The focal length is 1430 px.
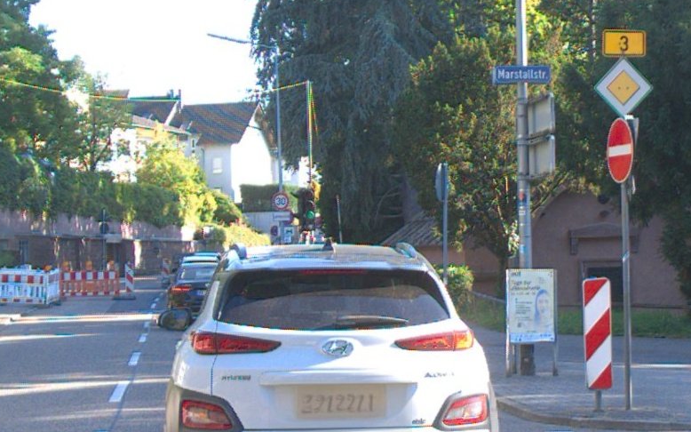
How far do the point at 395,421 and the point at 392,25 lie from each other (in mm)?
44932

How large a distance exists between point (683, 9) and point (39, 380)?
14.6 metres

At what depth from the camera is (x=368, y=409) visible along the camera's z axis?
692cm

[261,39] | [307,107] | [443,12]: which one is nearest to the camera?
[307,107]

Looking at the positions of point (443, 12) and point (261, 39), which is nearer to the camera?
point (443, 12)

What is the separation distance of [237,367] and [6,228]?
201 feet

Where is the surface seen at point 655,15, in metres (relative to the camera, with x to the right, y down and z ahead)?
(6.22, -3.83, 28.52)

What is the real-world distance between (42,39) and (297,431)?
224 feet

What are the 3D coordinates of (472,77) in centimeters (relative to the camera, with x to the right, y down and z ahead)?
(312, -323, 3508)

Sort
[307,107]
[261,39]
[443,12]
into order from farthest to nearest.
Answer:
1. [261,39]
2. [443,12]
3. [307,107]

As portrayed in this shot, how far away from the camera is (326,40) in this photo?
5635cm

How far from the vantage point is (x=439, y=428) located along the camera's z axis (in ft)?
22.9

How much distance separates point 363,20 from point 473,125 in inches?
811

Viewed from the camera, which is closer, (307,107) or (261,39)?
(307,107)

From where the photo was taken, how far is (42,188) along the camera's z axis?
242 feet

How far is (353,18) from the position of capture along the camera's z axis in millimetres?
62413

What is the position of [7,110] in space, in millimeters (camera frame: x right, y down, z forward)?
(-16004, -4757, 69188)

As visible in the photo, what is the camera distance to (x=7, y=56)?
227 feet

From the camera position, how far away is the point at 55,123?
7597cm

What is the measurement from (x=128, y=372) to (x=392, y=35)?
32.2 meters

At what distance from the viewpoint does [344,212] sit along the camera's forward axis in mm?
55196

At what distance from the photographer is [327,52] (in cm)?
5621
